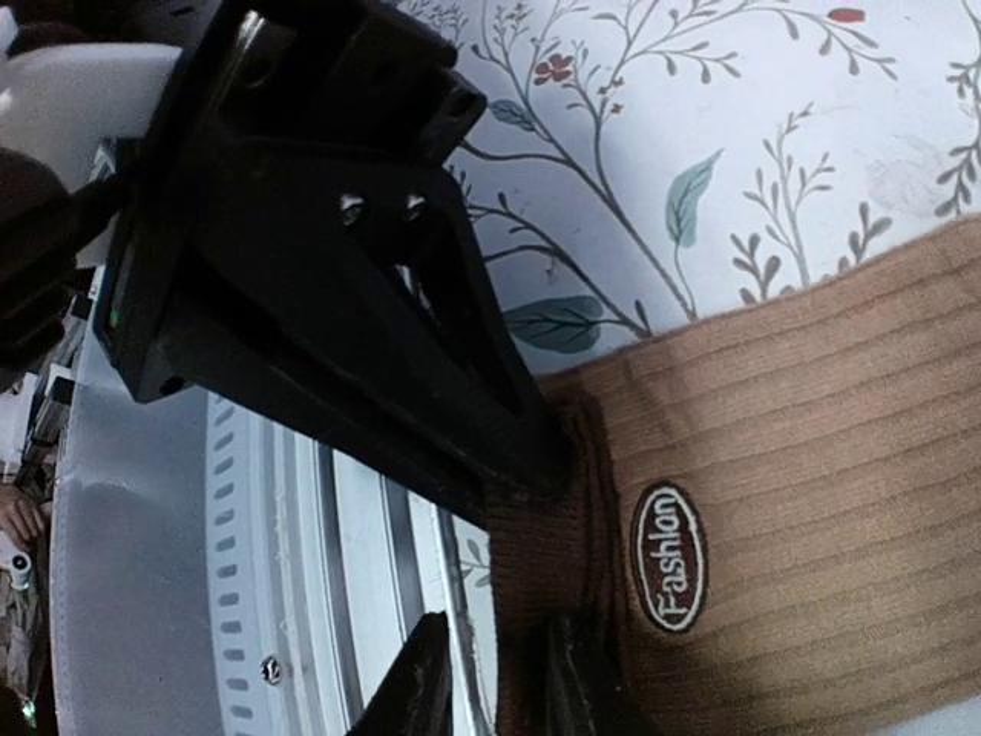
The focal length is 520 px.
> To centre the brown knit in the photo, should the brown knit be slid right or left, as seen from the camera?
left
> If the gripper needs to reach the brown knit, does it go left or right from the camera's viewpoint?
right
